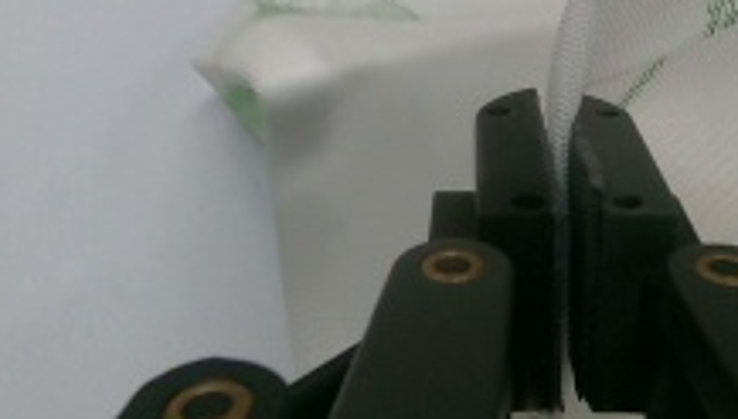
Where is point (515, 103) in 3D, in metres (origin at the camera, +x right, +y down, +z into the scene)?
(0.024, -0.017, 0.118)

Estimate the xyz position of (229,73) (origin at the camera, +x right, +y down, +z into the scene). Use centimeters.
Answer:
(-3.0, -3.1, 17.1)

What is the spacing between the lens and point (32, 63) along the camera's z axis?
0.634 feet

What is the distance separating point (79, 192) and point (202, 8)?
53 millimetres

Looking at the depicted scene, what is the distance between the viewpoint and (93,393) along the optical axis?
0.162 meters

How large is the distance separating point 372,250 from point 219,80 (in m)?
0.054

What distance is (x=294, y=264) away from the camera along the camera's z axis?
16.1 cm

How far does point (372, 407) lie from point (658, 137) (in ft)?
0.341

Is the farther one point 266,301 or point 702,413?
point 266,301

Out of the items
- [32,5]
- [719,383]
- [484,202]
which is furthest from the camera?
[32,5]

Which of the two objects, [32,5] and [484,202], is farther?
[32,5]

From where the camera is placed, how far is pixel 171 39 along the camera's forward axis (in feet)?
0.619

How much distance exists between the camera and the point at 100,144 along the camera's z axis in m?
0.182

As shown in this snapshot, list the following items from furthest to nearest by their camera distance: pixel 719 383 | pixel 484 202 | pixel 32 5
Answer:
pixel 32 5, pixel 484 202, pixel 719 383

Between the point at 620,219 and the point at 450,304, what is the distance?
2.3 cm

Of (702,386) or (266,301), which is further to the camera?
(266,301)

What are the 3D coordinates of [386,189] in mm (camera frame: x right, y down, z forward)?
(4, -5, 164)

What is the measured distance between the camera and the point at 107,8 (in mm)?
195

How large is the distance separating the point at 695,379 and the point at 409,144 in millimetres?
106

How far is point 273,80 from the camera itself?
0.161m

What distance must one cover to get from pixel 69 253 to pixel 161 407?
0.382 ft

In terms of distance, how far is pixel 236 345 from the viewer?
0.522 feet

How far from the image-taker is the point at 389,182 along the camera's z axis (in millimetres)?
165
